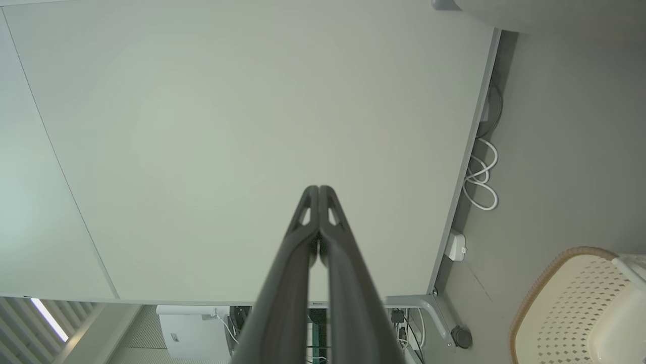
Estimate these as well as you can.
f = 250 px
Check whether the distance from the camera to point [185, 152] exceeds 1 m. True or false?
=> false
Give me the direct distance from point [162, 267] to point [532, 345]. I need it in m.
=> 1.020 m
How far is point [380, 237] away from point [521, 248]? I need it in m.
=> 0.371 m
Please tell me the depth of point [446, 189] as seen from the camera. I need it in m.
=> 0.740 m
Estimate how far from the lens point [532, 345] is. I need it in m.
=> 0.415 m
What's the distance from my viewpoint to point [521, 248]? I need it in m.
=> 0.592 m
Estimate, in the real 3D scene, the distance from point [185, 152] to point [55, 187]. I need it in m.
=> 0.436 m
